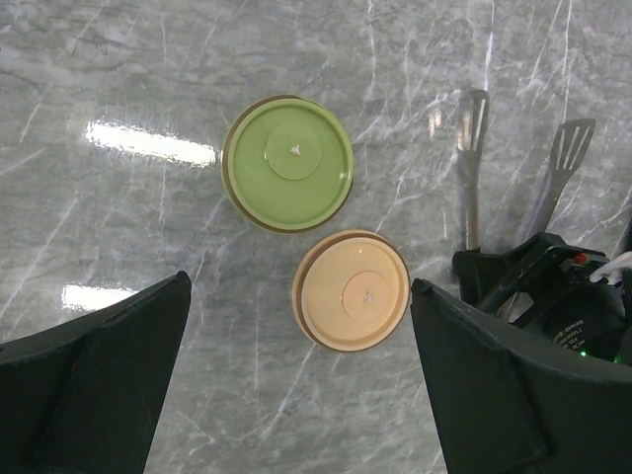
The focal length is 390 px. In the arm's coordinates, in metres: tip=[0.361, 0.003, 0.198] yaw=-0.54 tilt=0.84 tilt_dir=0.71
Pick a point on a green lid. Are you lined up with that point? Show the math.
Green lid: pixel (288, 162)
Going straight down, the gripper lands at: (236, 239)
Gap right in the picture ≈ 0.041 m
Gap up in the picture ≈ 0.064 m
Picture right, in the arm's axes = (cos(yaw), sin(yaw)) = (cos(-0.54), sin(-0.54)) = (0.858, -0.514)
Picture up, in the arm's axes = (-sin(yaw), cos(yaw)) = (0.514, 0.858)
Move = gap right * picture right + gap up * picture up = 0.041 * (0.858, -0.514) + 0.064 * (0.514, 0.858) = (0.068, 0.034) m
New position = tip + move = (0.361, 0.003) + (0.068, 0.034) = (0.429, 0.037) m
Distance to move = sqrt(0.068^2 + 0.034^2) = 0.076 m
Lined up (within 0.02 m)? 0.076 >= 0.02, so no
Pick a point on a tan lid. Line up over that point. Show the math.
Tan lid: pixel (353, 289)
Going straight down, the gripper lands at: (236, 239)
Gap right in the picture ≈ 0.103 m
Gap up in the picture ≈ -0.047 m
Picture right, in the arm's axes = (cos(yaw), sin(yaw)) = (cos(-0.54), sin(-0.54)) = (0.858, -0.514)
Picture up, in the arm's axes = (-sin(yaw), cos(yaw)) = (0.514, 0.858)
Move = gap right * picture right + gap up * picture up = 0.103 * (0.858, -0.514) + (-0.047) * (0.514, 0.858) = (0.064, -0.093) m
New position = tip + move = (0.361, 0.003) + (0.064, -0.093) = (0.425, -0.090) m
Distance to move = sqrt(0.064^2 + (-0.093)^2) = 0.113 m
Lined up before the move (within 0.02 m)? 0.113 >= 0.02, so no
